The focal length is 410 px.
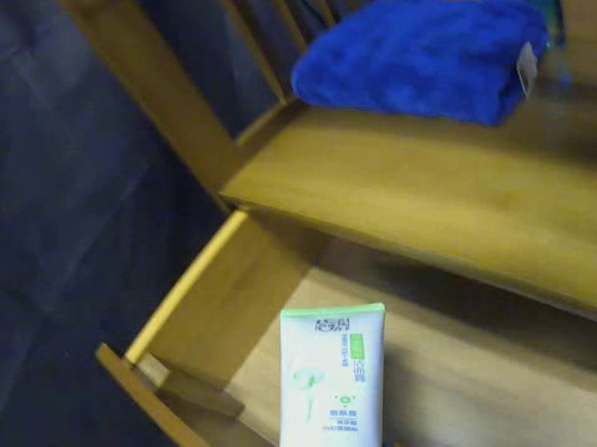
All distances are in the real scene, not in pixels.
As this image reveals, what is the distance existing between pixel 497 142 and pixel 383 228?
0.10 metres

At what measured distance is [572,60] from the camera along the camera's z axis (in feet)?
0.87

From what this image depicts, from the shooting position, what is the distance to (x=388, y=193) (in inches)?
9.15

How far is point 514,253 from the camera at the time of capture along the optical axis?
0.17 m

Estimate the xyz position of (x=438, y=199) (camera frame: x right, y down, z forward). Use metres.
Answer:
(0.075, -0.017, 0.214)

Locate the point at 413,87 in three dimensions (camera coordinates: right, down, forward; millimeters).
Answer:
(74, -109, 257)

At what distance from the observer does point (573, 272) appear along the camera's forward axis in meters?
0.15

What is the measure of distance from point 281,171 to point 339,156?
0.04 meters

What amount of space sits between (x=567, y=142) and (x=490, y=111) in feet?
0.17

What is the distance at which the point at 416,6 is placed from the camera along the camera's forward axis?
28.5cm

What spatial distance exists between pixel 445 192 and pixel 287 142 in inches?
5.73

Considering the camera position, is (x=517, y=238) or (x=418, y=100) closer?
(x=517, y=238)

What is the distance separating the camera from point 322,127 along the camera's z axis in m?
0.31

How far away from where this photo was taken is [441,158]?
0.774 feet

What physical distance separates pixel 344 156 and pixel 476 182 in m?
0.10

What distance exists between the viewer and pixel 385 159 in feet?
0.84

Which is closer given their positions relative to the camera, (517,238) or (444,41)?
(517,238)

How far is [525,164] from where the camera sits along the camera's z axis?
20.7 cm

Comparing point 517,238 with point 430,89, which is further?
point 430,89

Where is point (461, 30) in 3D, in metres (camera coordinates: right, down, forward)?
(0.109, -0.165, 0.245)

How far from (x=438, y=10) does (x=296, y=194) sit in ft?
0.68
